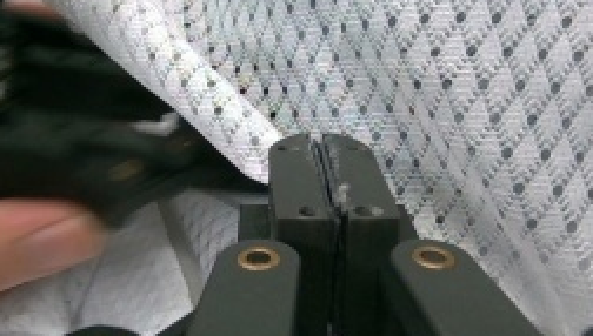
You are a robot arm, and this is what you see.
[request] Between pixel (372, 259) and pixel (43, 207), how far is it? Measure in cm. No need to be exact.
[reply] 10
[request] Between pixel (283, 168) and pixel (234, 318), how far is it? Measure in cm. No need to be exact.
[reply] 4
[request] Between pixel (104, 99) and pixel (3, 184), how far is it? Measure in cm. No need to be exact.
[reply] 5
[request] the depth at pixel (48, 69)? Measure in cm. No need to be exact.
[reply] 16
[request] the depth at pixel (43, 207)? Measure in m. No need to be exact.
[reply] 0.14
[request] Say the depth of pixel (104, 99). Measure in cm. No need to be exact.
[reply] 17
